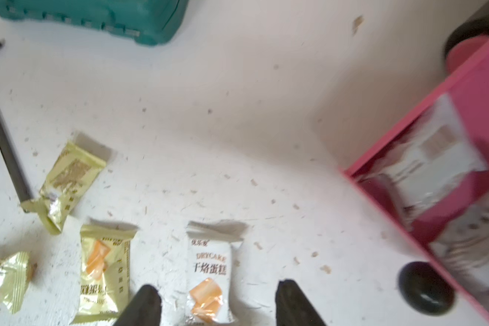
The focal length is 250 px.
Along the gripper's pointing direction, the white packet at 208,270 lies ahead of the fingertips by 0.09 m.
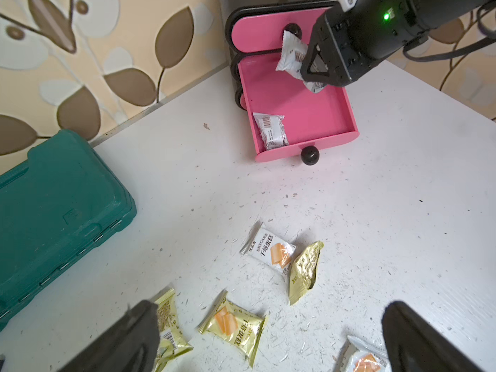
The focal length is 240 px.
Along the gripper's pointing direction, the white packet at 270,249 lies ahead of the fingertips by 0.20 m.
